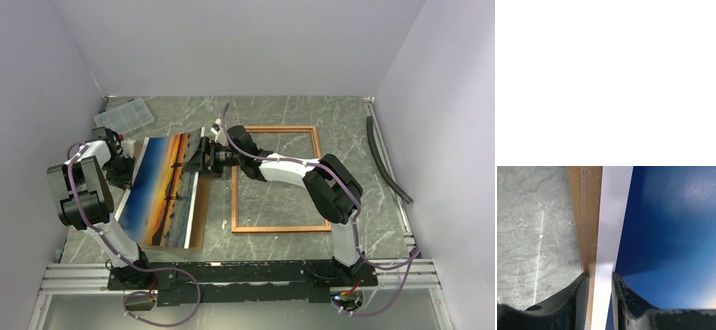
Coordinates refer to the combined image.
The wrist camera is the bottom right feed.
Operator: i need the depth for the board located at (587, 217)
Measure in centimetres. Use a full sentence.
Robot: From the lens, the board located at (587, 217) is about 11.8cm away.
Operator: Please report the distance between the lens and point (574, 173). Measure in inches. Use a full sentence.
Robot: The estimated depth of point (574, 173) from the camera is 4.0in.
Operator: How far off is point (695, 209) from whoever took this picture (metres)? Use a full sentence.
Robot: The distance from the camera to point (695, 209) is 0.115m.
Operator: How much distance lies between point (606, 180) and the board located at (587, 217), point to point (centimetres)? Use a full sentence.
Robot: In the real scene, point (606, 180) and the board located at (587, 217) are separated by 2.8cm, point to point.
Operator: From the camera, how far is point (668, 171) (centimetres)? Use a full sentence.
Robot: The distance between the lens and point (668, 171) is 10.1cm.
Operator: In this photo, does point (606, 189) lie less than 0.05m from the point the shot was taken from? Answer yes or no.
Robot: no
